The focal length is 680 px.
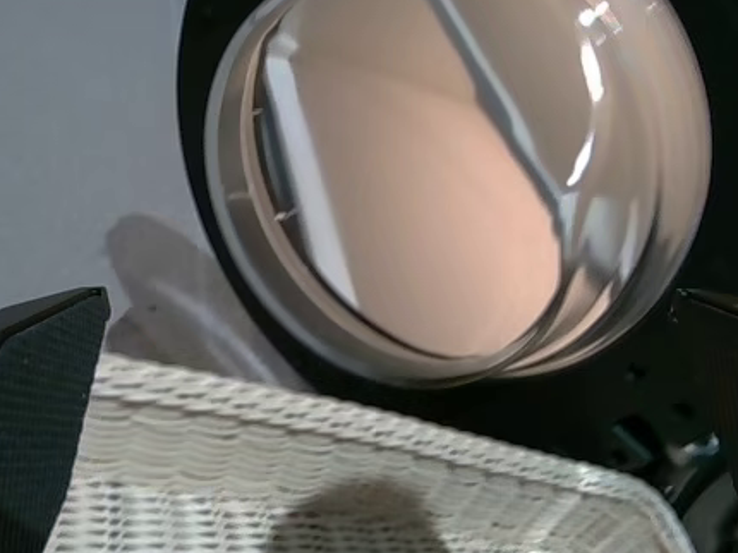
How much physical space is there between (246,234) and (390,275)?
10.2cm

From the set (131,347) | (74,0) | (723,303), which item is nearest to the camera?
(723,303)

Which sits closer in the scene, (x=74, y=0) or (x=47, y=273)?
(x=47, y=273)

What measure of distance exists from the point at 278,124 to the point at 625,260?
0.20m

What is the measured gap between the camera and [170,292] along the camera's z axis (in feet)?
2.45

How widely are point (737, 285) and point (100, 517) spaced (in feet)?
1.04

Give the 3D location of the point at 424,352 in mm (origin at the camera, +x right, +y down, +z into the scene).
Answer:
(31, 44, 393)

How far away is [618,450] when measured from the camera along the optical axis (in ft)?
1.40

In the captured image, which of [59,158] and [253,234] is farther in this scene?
[59,158]

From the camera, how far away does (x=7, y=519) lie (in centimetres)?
7.6

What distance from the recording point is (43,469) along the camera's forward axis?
8.5cm

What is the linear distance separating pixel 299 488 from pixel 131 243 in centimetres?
51.3

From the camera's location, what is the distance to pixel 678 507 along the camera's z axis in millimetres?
444

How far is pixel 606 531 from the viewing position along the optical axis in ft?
1.45

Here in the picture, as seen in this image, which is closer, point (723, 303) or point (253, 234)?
point (723, 303)

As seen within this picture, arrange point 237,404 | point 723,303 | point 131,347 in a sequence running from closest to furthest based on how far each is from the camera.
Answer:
point 723,303, point 237,404, point 131,347

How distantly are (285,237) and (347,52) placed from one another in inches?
4.46

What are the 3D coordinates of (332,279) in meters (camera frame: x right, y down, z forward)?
(-0.022, 0.001, 0.391)

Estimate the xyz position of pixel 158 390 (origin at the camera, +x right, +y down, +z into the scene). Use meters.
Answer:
(-0.084, 0.046, 0.265)

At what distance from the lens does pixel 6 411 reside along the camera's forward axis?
2.99 inches

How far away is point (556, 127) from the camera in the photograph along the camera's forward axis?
339mm

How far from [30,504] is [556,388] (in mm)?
382

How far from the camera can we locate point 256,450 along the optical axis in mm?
304
